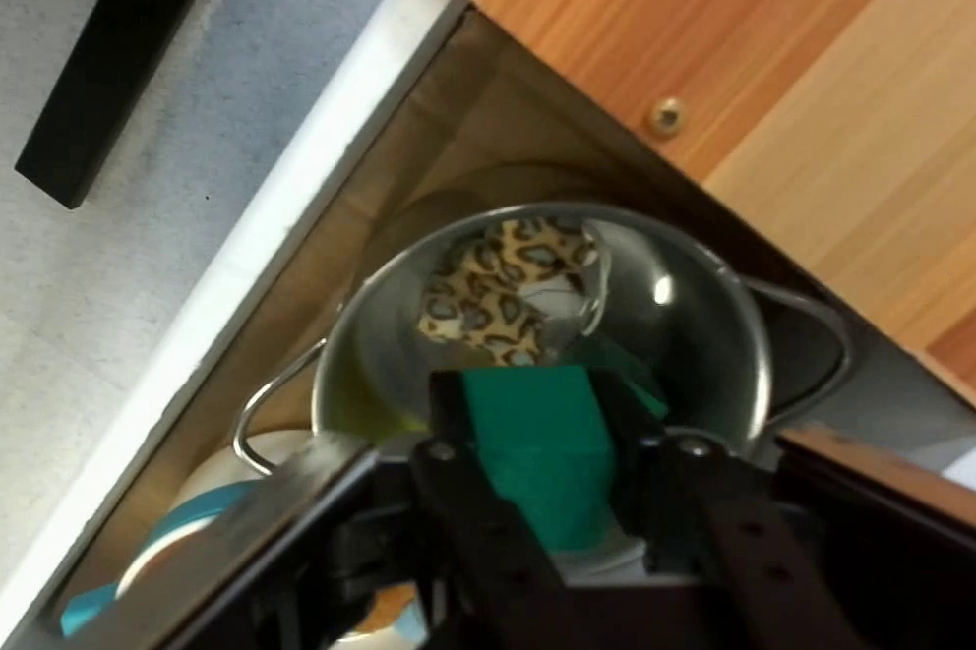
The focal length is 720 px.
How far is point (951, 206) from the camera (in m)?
0.143
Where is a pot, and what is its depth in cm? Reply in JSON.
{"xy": [692, 295], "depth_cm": 22.2}
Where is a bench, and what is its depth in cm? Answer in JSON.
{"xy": [829, 136], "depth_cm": 14.1}
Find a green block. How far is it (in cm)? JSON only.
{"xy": [544, 450], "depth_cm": 13.3}
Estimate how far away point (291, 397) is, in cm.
28.5
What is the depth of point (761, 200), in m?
0.147
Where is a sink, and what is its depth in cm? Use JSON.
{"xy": [256, 254], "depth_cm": 19.0}
